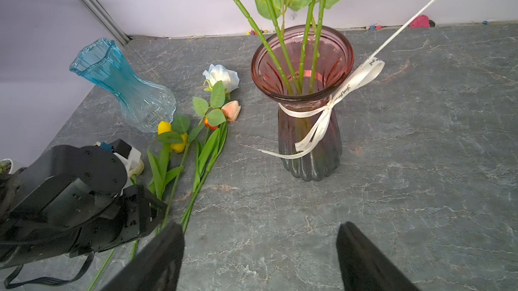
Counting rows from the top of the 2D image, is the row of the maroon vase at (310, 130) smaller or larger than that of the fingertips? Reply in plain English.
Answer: The row number is smaller for the maroon vase at (310, 130).
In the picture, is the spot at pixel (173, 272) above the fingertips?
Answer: No.
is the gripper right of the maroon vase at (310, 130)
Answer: no
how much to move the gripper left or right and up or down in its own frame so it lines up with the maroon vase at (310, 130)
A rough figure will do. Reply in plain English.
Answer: The alignment correction needed for the maroon vase at (310, 130) in gripper coordinates is 6 cm to the right and 3 cm down.
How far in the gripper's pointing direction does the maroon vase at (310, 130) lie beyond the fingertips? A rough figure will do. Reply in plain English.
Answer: The forward distance from the fingertips along the gripper's pointing direction to the maroon vase at (310, 130) is 14 cm.
